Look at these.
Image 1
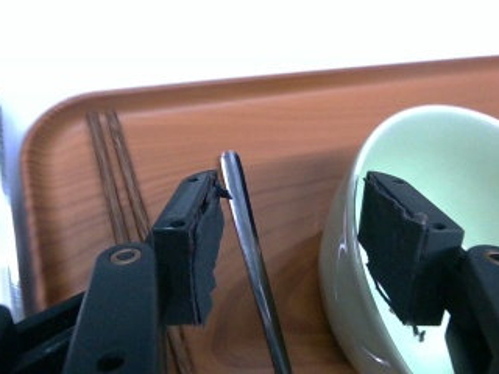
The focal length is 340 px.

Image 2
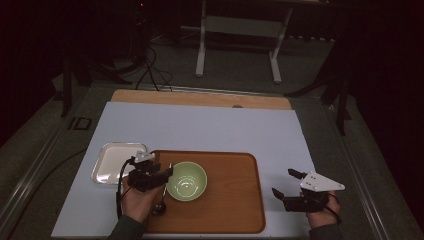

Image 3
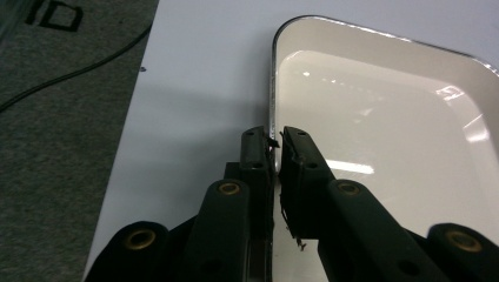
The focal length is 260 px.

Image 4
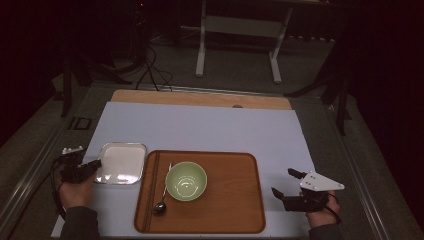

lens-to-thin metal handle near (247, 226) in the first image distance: 15.6 cm
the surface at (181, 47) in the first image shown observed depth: 20.4 cm
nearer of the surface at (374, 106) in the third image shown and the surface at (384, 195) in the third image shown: The surface at (384, 195) in the third image shown
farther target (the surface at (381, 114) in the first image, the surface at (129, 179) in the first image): The surface at (381, 114) in the first image
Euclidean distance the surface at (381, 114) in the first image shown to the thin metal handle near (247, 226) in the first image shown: 12.3 cm
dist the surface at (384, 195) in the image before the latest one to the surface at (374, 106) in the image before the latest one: 5.1 cm
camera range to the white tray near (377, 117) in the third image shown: 14.0 cm
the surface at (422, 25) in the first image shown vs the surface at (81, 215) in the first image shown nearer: The surface at (81, 215) in the first image shown
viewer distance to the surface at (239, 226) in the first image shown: 15.5 cm
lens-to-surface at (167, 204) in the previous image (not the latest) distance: 9.8 cm
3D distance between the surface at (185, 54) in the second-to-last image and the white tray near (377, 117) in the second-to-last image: 10.7 cm
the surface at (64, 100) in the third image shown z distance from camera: 71.5 cm
